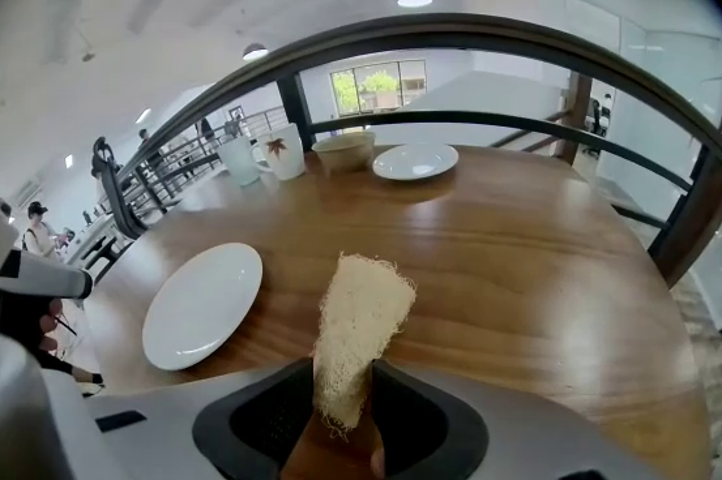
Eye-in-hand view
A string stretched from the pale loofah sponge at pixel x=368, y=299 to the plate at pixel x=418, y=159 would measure 11.3 in.
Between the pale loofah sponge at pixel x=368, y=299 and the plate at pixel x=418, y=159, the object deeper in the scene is the plate.
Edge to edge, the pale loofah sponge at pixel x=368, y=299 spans 1.5 in.
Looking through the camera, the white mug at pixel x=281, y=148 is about 12.0 in away.
